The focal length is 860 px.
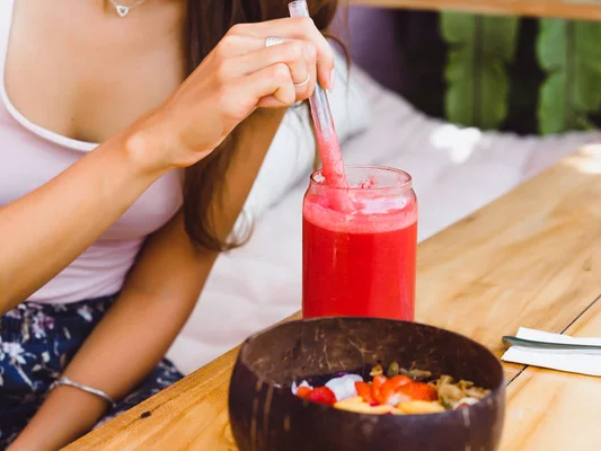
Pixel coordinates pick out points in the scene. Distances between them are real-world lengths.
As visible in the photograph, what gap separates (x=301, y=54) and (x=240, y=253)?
1.09m

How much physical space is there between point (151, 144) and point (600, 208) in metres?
0.78

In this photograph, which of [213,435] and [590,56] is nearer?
[213,435]

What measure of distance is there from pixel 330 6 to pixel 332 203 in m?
0.47

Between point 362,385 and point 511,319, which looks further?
point 511,319

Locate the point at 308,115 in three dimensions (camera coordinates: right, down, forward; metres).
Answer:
(0.01, -0.16, 1.25)

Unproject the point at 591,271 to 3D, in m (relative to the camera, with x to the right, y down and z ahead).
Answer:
(0.36, 0.06, 1.07)

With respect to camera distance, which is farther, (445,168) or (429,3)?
(429,3)

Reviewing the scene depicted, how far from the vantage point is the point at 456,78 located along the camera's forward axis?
3.34 metres

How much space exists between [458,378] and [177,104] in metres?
0.36

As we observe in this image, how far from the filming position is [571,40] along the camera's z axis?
10.1 ft

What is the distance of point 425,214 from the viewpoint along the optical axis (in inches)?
78.7

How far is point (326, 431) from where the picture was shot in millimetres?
545

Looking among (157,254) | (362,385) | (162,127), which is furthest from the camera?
(157,254)

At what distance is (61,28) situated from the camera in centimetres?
113

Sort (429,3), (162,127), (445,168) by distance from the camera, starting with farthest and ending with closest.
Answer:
1. (429,3)
2. (445,168)
3. (162,127)

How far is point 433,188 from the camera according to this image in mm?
2201

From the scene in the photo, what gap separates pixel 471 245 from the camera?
1170mm

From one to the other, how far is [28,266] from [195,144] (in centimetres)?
23

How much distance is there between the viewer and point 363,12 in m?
3.36

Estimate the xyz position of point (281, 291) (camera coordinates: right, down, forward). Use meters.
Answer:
(-0.04, 0.13, 1.66)

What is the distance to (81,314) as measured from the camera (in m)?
1.25

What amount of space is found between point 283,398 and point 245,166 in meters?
0.70
